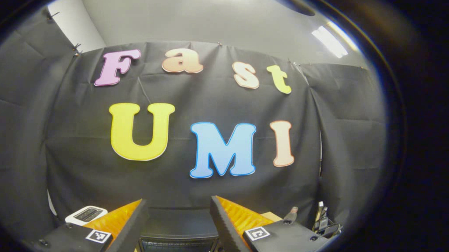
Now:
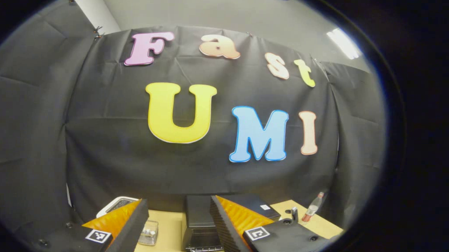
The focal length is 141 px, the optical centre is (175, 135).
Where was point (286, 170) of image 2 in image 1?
[257, 183]
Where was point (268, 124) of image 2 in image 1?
[232, 138]
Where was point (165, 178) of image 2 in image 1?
[129, 193]
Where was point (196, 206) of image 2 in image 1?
[151, 219]
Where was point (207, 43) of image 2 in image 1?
[170, 59]
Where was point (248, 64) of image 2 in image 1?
[212, 76]
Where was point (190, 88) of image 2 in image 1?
[149, 107]
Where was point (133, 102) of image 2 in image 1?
[100, 122]
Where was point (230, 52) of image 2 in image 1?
[193, 66]
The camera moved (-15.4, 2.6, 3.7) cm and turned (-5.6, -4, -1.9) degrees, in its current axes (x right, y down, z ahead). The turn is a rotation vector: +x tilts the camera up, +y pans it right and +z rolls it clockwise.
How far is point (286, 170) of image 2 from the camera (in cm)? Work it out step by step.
Same point in image 1: (257, 183)
Lens distortion: too large to triangulate
Depth by eye ≈ 60.9 cm
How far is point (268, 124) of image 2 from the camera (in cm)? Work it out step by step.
Same point in image 1: (232, 138)
Lens distortion: too large to triangulate
Depth by eye ≈ 63.9 cm
